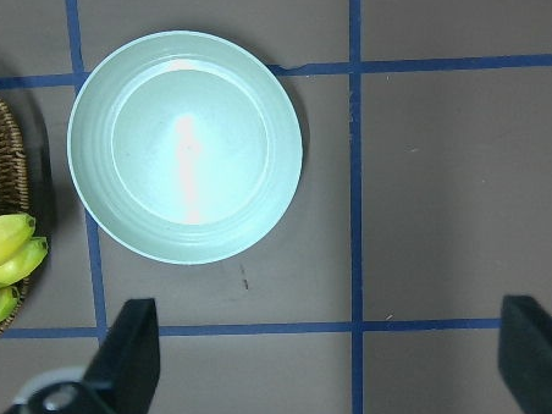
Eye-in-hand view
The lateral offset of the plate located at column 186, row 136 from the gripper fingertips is 4.2 inches left.
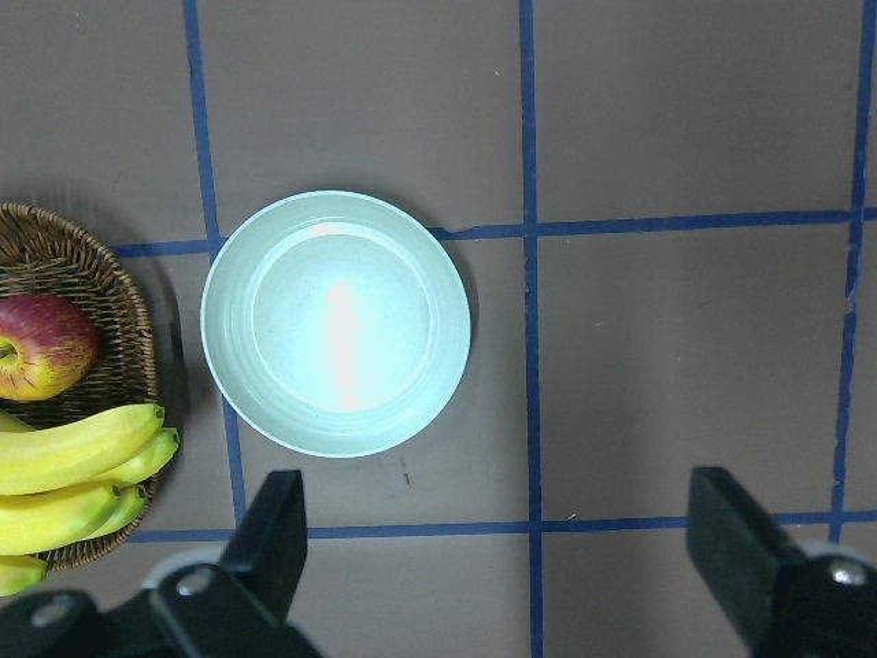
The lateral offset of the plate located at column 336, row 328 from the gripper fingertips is 4.1 inches left.
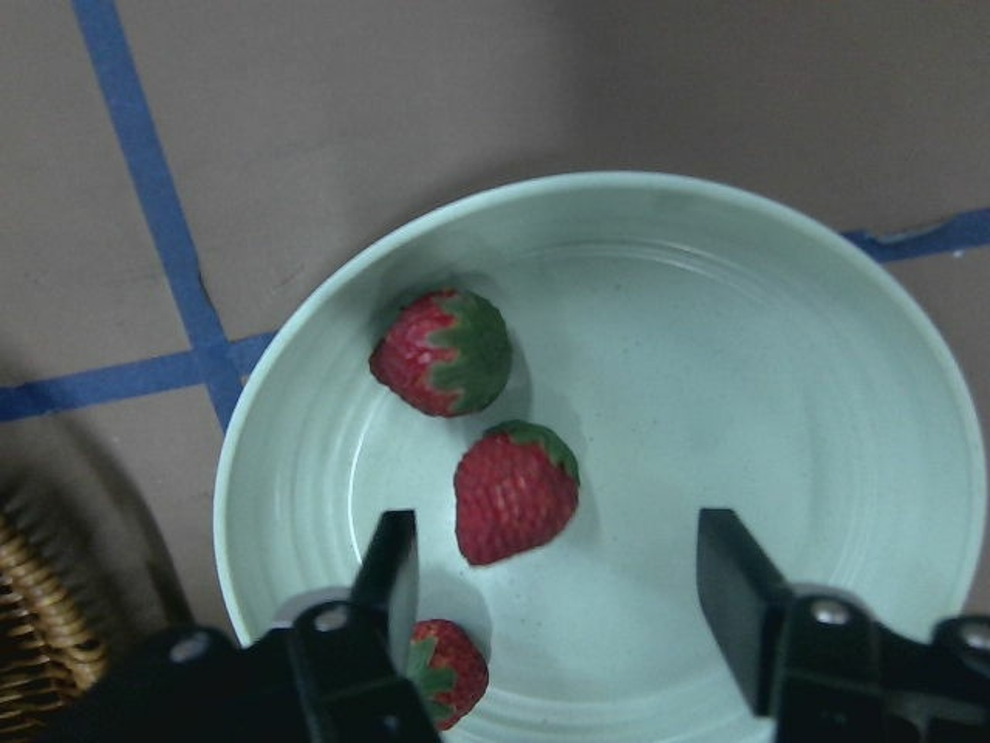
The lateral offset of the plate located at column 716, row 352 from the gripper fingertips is 1.6 inches right.
